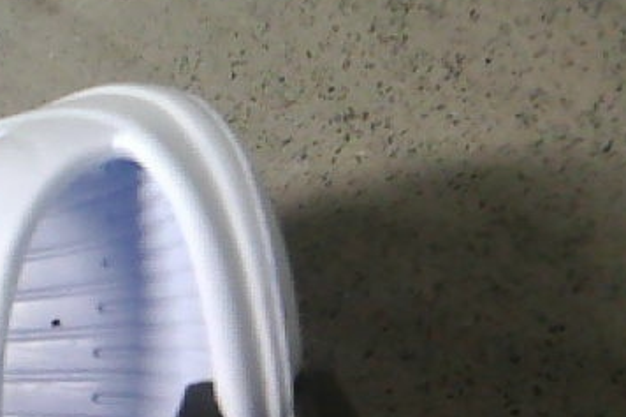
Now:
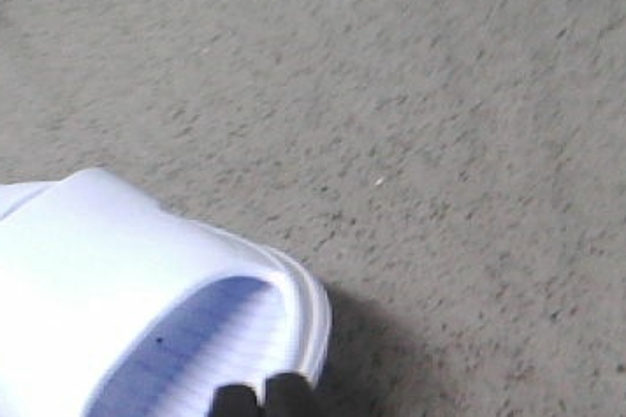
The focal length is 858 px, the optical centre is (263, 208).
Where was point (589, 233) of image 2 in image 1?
out of view
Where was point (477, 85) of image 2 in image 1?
out of view
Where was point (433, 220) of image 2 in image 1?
[446, 79]
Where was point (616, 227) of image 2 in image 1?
out of view
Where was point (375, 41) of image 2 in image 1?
out of view
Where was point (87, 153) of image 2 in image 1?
hidden
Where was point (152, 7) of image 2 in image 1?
out of view
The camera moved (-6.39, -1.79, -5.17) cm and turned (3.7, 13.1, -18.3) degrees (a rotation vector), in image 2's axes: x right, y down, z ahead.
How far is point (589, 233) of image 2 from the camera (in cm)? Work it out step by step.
In image 1: out of view, so can't triangulate
Depth by eye ~ 30.6 cm
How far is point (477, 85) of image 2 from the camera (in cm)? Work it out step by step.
In image 1: out of view, so can't triangulate
Depth by eye ~ 37.2 cm
